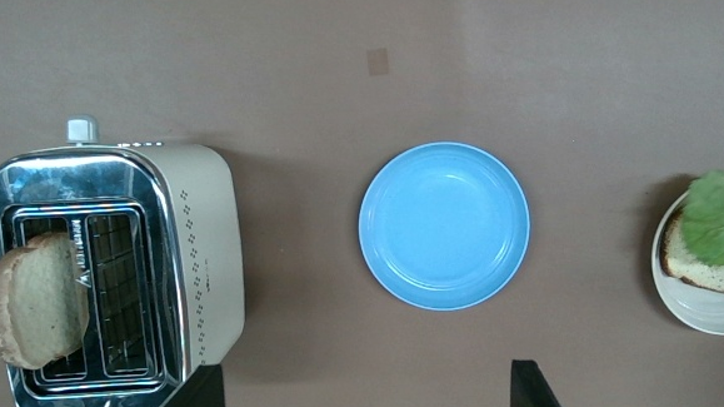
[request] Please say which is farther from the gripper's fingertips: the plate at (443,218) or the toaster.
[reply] plate
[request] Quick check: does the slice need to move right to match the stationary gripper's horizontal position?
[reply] Yes.
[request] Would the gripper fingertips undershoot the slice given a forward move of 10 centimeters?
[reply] Yes.
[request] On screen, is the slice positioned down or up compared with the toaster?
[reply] down
